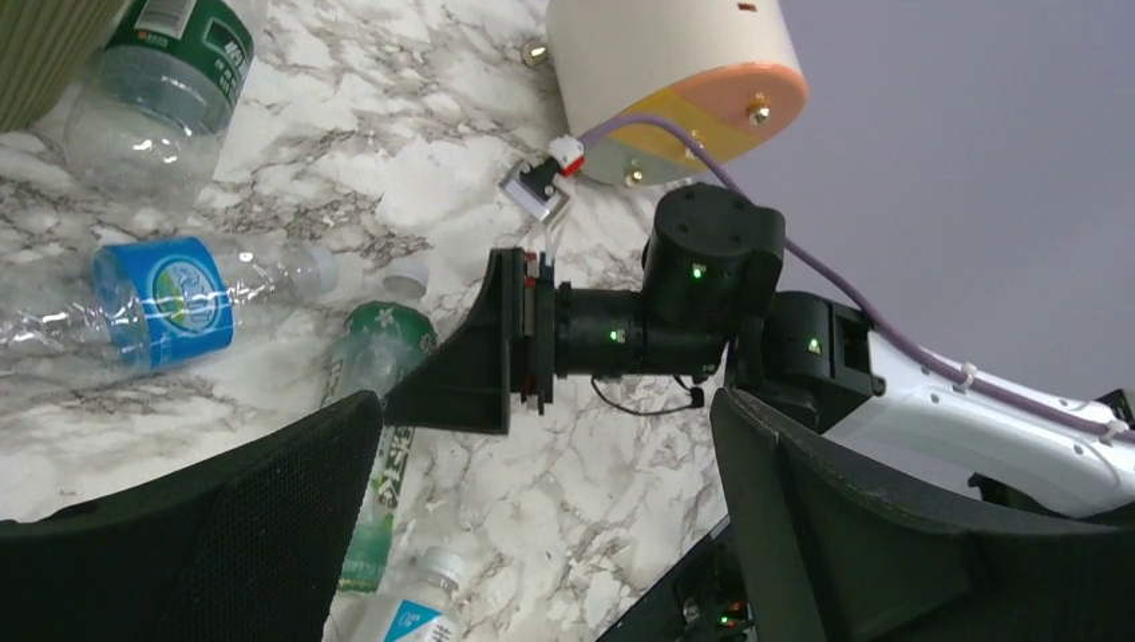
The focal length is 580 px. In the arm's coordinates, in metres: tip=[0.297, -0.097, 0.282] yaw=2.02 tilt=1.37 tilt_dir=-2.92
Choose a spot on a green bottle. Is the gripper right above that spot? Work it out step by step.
Green bottle: pixel (388, 340)
Where the gripper would land: (192, 489)
Error right in the picture ≈ 0.073 m
Error up in the picture ≈ 0.094 m
Picture right, in the arm's axes = (cos(yaw), sin(yaw)) = (cos(2.02), sin(2.02)) = (-0.434, 0.901)
Picture up, in the arm's axes = (-sin(yaw), cos(yaw)) = (-0.901, -0.434)
Move = error right × picture right + error up × picture up = 0.073 × (-0.434, 0.901) + 0.094 × (-0.901, -0.434) = (-0.116, 0.025) m
New position = tip + move = (0.297, -0.097) + (-0.116, 0.025) = (0.181, -0.072) m
Distance to move = √((-0.116)² + 0.025²) = 0.119 m
Lined up (within 0.02 m)? 0.119 ≥ 0.02, so no
